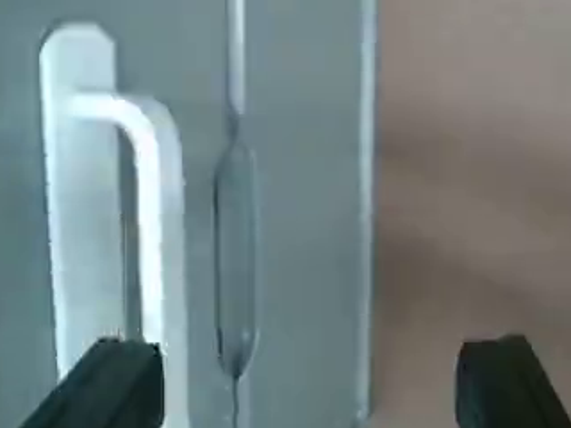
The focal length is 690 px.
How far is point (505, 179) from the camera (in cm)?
42.4
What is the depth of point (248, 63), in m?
0.304
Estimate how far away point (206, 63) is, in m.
0.275
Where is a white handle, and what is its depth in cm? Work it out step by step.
Position in the image: (81, 100)
Edges: (54, 294), (184, 287)
Size in the image = √((184 - 54)² + (294 - 287)²) = 130 px
Actual size ≈ 3.9 cm
Depth = focal length · actual size / size in the image = 690 · 3.9 / 130 = 20.7 cm
